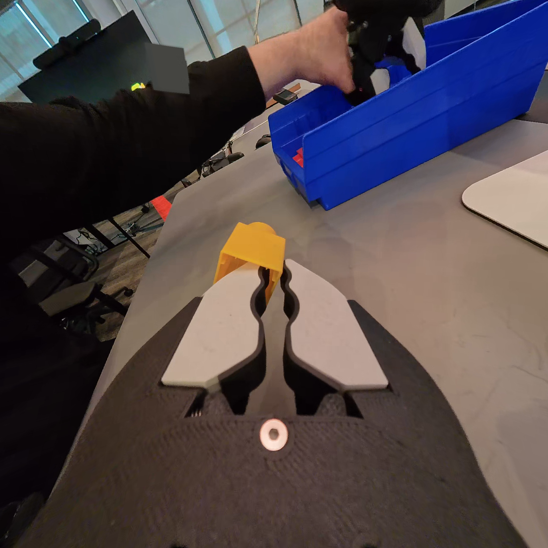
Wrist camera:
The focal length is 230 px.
Of the yellow block at (252, 249) and the spot at (504, 42), which sits deeper in the scene? Tell me briefly.
Looks like the spot at (504, 42).

Which one's nearer, the worktop at (385, 281) or the spot at (295, 249)? Tell me briefly.
The worktop at (385, 281), I think.

Tell me the distance from the viewpoint to the spot at (183, 170). Roughly is fine. Tell me briefly.
Roughly 374 millimetres from the viewpoint.

quick check: the spot at (237, 2) or the spot at (486, 257) closer to cam? Tell me briefly.
The spot at (486, 257), it seems.

In three-dimensional space, how far apart are the worktop at (385, 281) and the yellow block at (252, 249)? Roughly is fine. Tell me briefly.
Around 137 millimetres, point to point.

